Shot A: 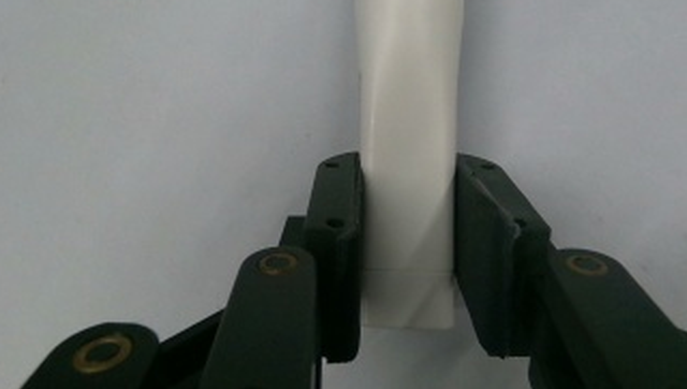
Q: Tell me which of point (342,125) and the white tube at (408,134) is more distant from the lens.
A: point (342,125)
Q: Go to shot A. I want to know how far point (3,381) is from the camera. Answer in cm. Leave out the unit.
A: 15.1
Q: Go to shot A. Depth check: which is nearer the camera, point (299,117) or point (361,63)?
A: point (361,63)
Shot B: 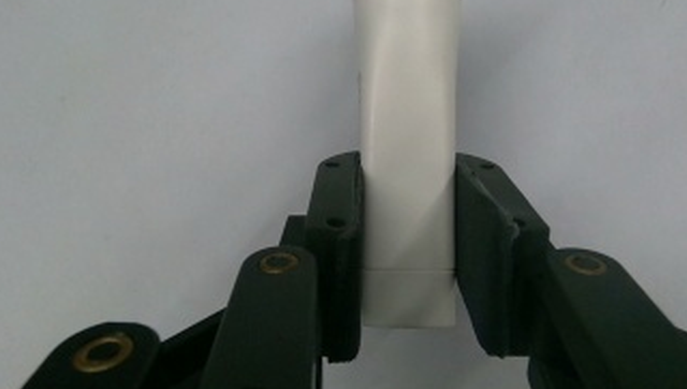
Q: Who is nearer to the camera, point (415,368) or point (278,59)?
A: point (415,368)
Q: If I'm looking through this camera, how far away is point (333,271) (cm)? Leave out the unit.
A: 7.7
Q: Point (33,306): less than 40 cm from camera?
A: yes
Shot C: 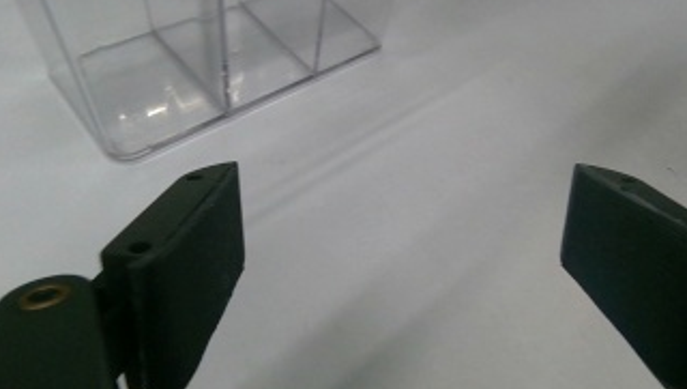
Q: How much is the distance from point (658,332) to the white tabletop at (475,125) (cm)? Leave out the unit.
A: 13.4
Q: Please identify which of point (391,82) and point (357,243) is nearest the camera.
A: point (357,243)
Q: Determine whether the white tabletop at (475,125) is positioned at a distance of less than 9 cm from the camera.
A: no
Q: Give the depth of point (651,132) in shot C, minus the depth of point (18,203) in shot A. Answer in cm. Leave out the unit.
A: 6.3
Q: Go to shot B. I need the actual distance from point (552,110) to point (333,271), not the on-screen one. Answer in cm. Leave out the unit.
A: 8.9
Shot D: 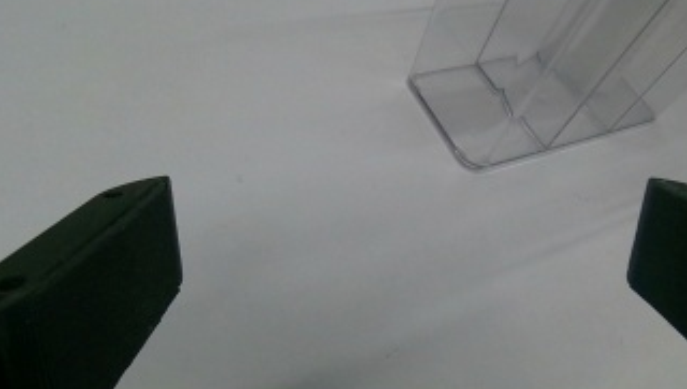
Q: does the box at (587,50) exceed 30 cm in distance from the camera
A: no
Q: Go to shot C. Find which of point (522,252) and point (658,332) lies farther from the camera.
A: point (522,252)
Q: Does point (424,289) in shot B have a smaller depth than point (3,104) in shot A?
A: yes
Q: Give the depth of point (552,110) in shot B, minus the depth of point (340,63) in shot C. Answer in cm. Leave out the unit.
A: -7.4
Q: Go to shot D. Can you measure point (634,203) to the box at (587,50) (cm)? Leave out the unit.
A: 8.8
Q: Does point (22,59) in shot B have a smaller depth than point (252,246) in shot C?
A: no
